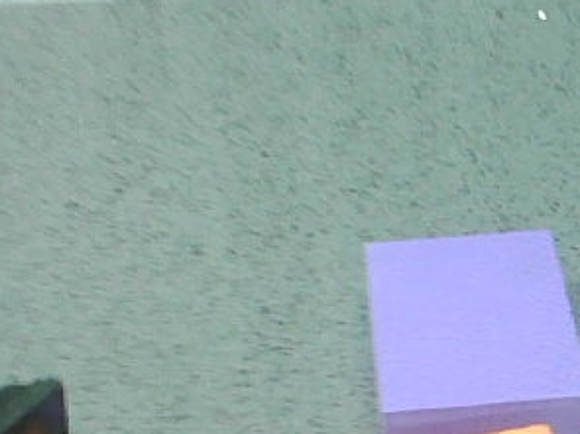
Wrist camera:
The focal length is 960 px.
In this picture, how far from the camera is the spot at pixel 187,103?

44.3 cm

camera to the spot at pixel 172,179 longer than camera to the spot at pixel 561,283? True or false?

true

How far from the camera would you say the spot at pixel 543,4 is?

46.4 cm

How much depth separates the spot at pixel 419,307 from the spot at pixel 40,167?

13.9 cm

